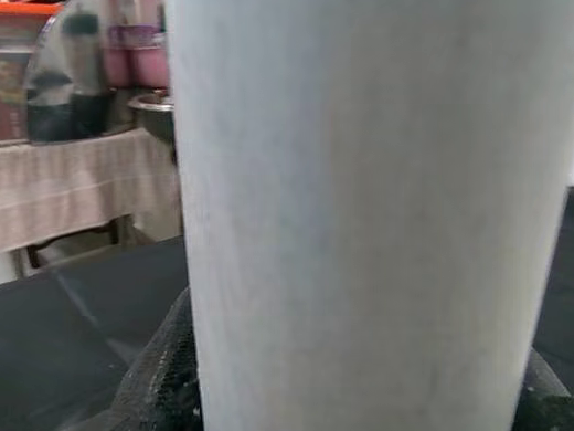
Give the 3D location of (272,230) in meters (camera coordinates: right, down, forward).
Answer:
(-0.002, 0.002, 0.047)

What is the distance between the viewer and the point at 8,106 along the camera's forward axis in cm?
70.0

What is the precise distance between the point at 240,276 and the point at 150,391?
2.4cm

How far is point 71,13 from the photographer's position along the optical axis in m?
0.735

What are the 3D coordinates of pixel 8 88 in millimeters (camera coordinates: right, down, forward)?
(-438, -199, 696)

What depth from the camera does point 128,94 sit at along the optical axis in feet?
2.701

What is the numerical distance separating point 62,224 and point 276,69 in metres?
0.840

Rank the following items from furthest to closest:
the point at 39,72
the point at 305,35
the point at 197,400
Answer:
the point at 39,72 → the point at 197,400 → the point at 305,35

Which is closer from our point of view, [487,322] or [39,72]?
[487,322]

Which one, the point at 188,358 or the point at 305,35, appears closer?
the point at 305,35

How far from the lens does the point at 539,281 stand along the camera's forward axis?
0.055 meters

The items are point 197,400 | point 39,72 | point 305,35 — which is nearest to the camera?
point 305,35

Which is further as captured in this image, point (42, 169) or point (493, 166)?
point (42, 169)

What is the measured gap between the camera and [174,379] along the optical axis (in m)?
0.062

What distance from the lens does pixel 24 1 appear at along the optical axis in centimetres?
72.9

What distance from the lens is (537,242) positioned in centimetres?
5.1

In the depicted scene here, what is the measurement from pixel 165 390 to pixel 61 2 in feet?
2.800

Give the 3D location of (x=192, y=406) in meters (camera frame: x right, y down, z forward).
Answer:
(-0.013, 0.026, 0.061)

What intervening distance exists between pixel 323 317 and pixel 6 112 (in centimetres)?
80.8

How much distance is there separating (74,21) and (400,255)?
850 mm

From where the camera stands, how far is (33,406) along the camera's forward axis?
0.810 feet

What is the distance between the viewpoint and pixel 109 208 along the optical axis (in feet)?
2.751

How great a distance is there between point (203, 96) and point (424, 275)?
1.17 inches
